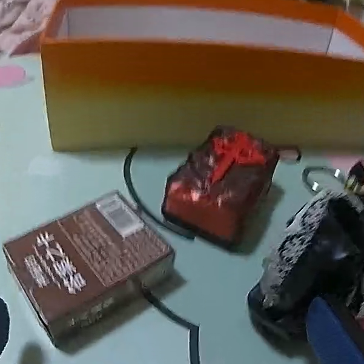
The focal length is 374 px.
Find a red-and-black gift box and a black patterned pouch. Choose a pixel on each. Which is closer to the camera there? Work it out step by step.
Red-and-black gift box: at (221, 185), depth ≈ 15.9 cm
Black patterned pouch: at (327, 264), depth ≈ 11.1 cm
Compare the depths: 11.1 < 15.9
Closer: black patterned pouch
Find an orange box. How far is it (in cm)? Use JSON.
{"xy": [218, 94], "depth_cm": 18.6}
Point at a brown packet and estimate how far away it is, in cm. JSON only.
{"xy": [91, 264], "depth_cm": 13.0}
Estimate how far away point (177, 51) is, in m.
0.166
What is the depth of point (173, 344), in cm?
13.1
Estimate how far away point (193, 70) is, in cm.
17.5
